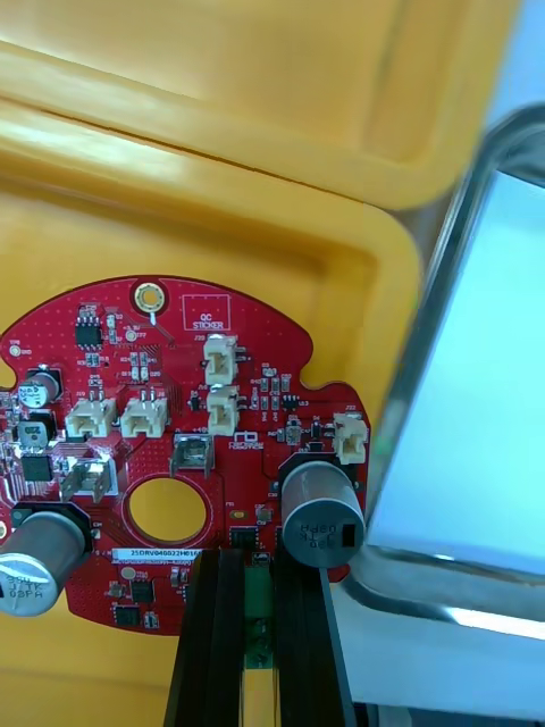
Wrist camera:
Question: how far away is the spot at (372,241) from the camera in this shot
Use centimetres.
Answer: ~15.3 centimetres

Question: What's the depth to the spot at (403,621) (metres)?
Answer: ~0.278 metres

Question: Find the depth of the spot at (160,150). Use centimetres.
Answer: ~14.1 centimetres

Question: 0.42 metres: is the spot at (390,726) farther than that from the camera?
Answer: nope

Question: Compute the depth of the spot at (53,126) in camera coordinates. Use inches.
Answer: ~5.3 inches

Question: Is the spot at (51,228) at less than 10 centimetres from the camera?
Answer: nope

